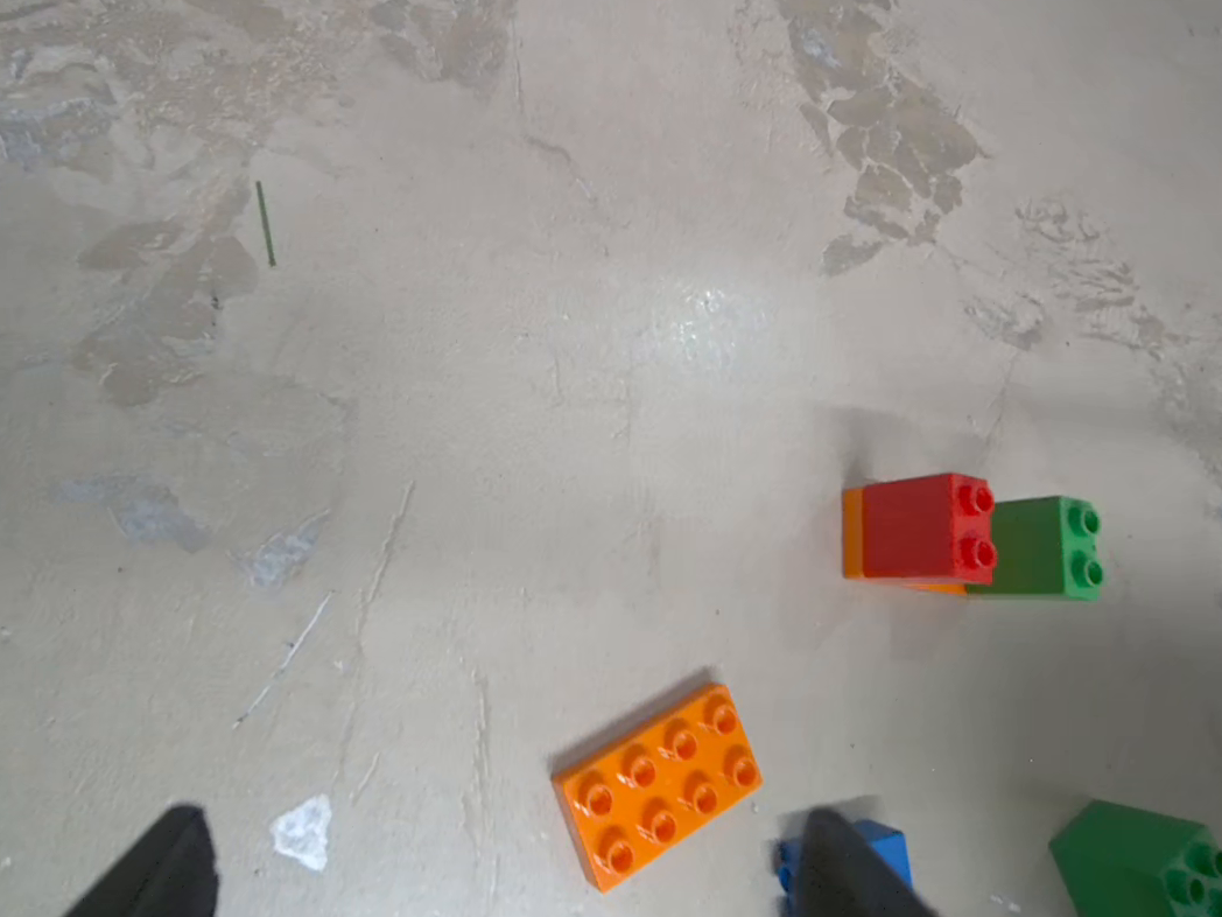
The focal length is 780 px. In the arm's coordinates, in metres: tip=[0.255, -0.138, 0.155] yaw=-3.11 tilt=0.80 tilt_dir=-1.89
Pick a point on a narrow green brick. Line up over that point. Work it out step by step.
Narrow green brick: pixel (1048, 527)
Where the gripper would land: (345, 733)
Offset right in the picture ≈ 0.220 m
Offset up in the picture ≈ 0.057 m
Picture right, in the arm's axes = (cos(yaw), sin(yaw)) = (cos(-3.11), sin(-3.11)) = (-1.000, -0.032)
Picture up, in the arm's axes = (-sin(yaw), cos(yaw)) = (0.032, -1.000)
Move = offset right × picture right + offset up × picture up = 0.220 × (-1.000, -0.032) + 0.057 × (0.032, -1.000) = (-0.218, -0.064) m
Goal = tip + move = (0.255, -0.138) + (-0.218, -0.064) = (0.037, -0.202) m
Length of the move = √((-0.218)² + (-0.064)²) = 0.227 m
Lined up to begin with (within 0.02 m)? 0.227 ≥ 0.02, so no
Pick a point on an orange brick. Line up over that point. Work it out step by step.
Orange brick: pixel (644, 795)
Where the gripper would land: (345, 733)
Offset right in the picture ≈ 0.087 m
Offset up in the picture ≈ -0.019 m
Picture right, in the arm's axes = (cos(yaw), sin(yaw)) = (cos(-3.11), sin(-3.11)) = (-1.000, -0.032)
Picture up, in the arm's axes = (-sin(yaw), cos(yaw)) = (0.032, -1.000)
Move = offset right × picture right + offset up × picture up = 0.087 × (-1.000, -0.032) + (-0.019) × (0.032, -1.000) = (-0.088, 0.016) m
Goal = tip + move = (0.255, -0.138) + (-0.088, 0.016) = (0.167, -0.122) m
Length of the move = √((-0.088)² + 0.016²) = 0.089 m
Lined up to begin with (within 0.02 m)? 0.089 ≥ 0.02, so no
